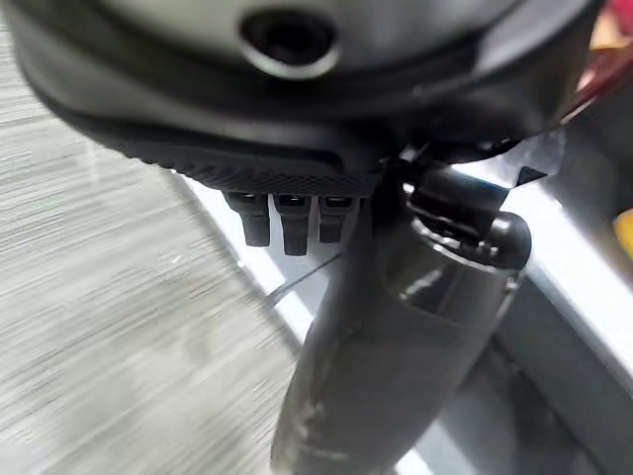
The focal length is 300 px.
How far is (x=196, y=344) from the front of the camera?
20.94 inches

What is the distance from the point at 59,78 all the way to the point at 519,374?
66.8cm

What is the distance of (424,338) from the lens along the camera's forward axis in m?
0.07

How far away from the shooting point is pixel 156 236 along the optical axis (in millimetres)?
577

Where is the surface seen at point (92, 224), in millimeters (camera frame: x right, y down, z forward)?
(-433, -45, 546)

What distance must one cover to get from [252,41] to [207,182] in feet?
0.12

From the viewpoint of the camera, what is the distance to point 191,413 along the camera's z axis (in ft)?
1.62

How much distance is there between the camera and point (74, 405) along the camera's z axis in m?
0.45

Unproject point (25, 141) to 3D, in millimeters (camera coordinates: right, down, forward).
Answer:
(-572, -202, 554)

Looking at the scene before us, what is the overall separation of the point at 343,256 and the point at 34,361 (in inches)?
23.75

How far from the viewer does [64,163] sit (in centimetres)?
56.5

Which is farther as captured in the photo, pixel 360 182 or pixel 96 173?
pixel 96 173

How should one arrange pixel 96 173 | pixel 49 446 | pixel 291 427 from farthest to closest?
1. pixel 96 173
2. pixel 49 446
3. pixel 291 427

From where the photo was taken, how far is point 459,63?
4.6 centimetres

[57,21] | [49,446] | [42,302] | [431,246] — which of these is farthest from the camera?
[42,302]

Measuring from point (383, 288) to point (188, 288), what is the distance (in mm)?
565

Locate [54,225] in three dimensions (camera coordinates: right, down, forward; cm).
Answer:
(-48.4, -4.1, 52.5)

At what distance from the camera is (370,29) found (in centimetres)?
4.3

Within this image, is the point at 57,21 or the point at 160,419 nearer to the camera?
the point at 57,21

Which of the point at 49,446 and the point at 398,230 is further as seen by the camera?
the point at 49,446

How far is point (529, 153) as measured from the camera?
0.216ft

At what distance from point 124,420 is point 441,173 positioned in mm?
593
